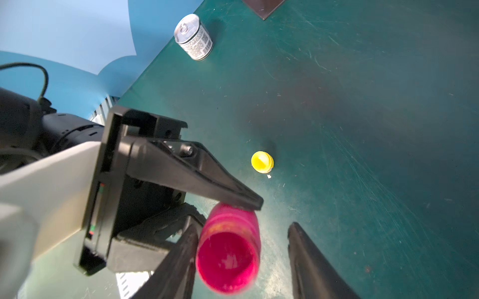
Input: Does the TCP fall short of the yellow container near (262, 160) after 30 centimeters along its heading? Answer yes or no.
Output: No.
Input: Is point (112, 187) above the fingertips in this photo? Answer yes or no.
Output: Yes.
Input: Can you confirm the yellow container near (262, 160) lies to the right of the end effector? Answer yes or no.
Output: Yes.
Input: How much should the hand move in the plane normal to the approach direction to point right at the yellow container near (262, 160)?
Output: Right by 3.5 centimeters, then down by 6.5 centimeters.
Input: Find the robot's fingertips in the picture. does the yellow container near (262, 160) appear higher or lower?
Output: Higher.
